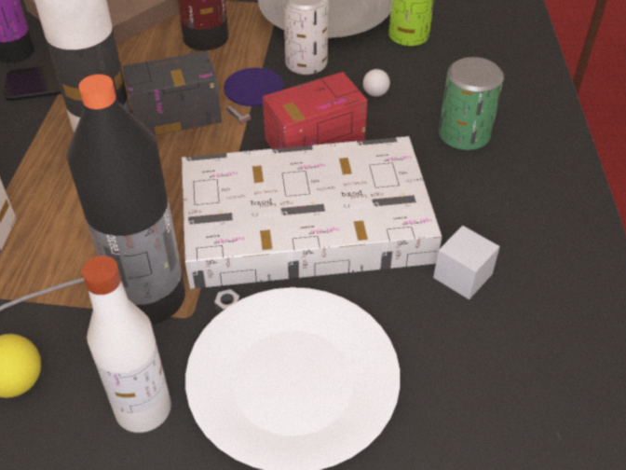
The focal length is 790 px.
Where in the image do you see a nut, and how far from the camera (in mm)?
(224, 297), 930 mm

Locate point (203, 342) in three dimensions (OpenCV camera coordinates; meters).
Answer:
(-0.121, 0.119, 0.871)

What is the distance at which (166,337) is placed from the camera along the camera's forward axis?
0.900 m

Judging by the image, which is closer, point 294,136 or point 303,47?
point 294,136

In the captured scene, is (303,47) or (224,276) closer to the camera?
(224,276)

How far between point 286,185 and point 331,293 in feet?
0.498

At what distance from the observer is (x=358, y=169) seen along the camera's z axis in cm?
101.2

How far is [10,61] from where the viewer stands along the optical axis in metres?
1.251

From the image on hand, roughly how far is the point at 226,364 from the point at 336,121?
38.0 cm

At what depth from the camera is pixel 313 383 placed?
855 mm

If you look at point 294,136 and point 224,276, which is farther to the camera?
point 294,136

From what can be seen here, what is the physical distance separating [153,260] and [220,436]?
197 millimetres

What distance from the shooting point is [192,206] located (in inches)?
38.08

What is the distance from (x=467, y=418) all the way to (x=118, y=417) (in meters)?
0.363

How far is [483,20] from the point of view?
133.3 cm

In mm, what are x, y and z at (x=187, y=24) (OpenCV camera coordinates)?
(-199, -334, 1246)

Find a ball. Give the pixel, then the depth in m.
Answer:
(376, 82), 1.165 m

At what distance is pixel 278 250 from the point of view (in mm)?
919

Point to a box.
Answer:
[315,114]

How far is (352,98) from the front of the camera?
1068 millimetres
